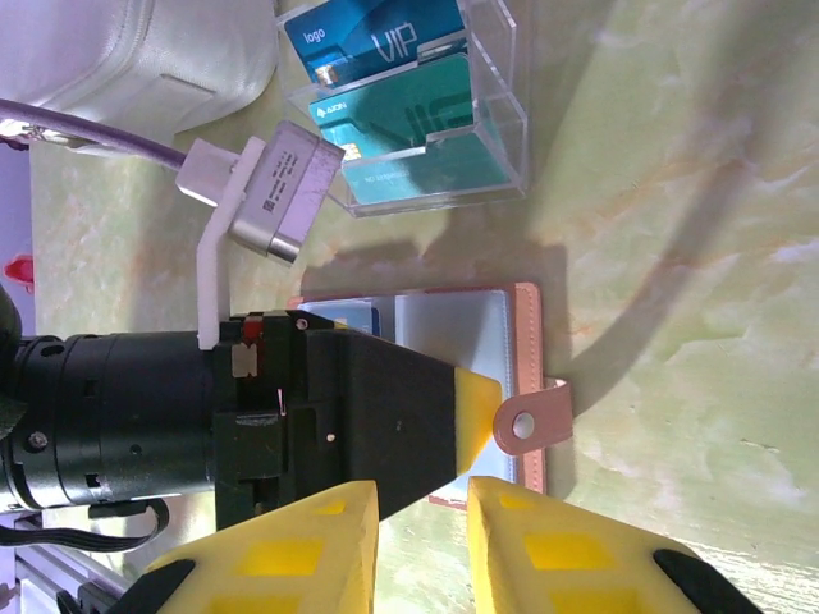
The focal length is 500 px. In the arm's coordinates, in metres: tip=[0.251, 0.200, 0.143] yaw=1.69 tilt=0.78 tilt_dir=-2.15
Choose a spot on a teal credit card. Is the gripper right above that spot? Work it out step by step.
Teal credit card: pixel (388, 115)
Going straight down, the gripper lands at: (622, 405)
Offset right in the image ≈ -0.081 m
Offset up in the image ≈ 0.125 m
Image right, in the arm's axes = (cos(yaw), sin(yaw)) = (cos(1.69), sin(1.69)) = (-0.119, 0.993)
Image up, in the arm's axes = (-sin(yaw), cos(yaw)) = (-0.993, -0.119)
Move = offset right × image right + offset up × image up = -0.081 × (-0.119, 0.993) + 0.125 × (-0.993, -0.119) = (-0.114, -0.095) m
Goal = tip + move = (0.251, 0.200) + (-0.114, -0.095) = (0.137, 0.105) m
Length of the move = √((-0.114)² + (-0.095)²) = 0.148 m
Lined up (within 0.02 m)? 0.148 ≥ 0.02, so no
